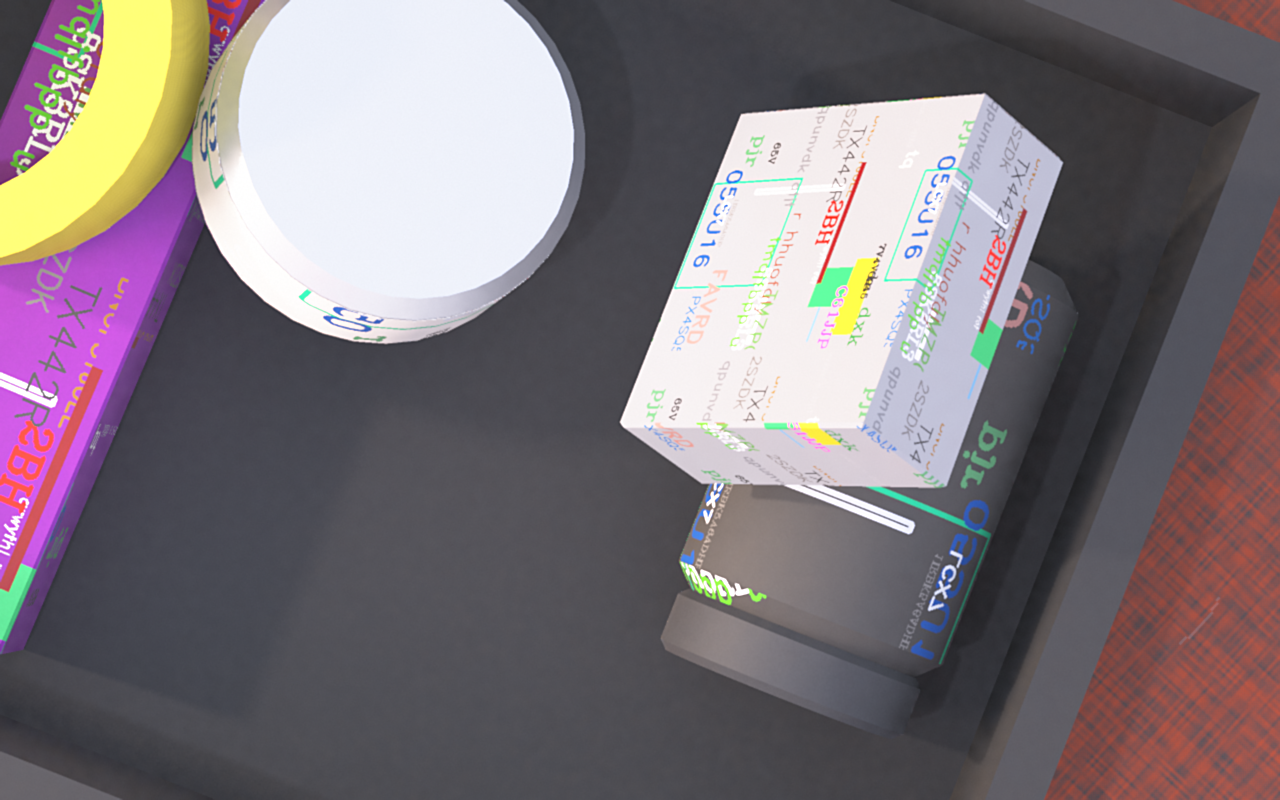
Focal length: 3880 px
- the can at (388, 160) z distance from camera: 0.860 m
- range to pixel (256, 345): 0.925 m
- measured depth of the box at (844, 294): 0.816 m
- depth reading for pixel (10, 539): 0.889 m
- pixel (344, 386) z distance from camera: 0.925 m
